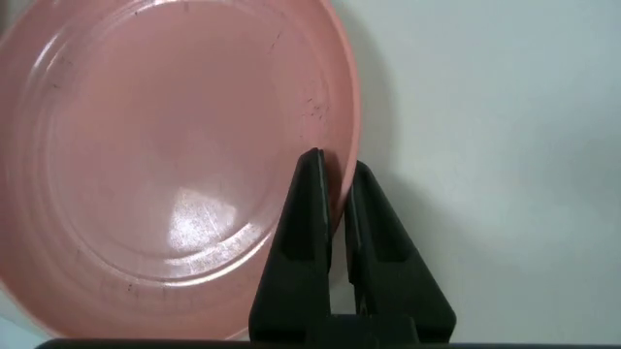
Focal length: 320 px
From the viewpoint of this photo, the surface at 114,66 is 16.8 cm away.
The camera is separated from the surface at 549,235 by 13.1 cm.
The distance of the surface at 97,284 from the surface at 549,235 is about 20.4 cm.
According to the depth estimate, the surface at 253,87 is 15.1 cm from the camera.
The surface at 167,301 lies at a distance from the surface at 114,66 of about 12.5 cm.
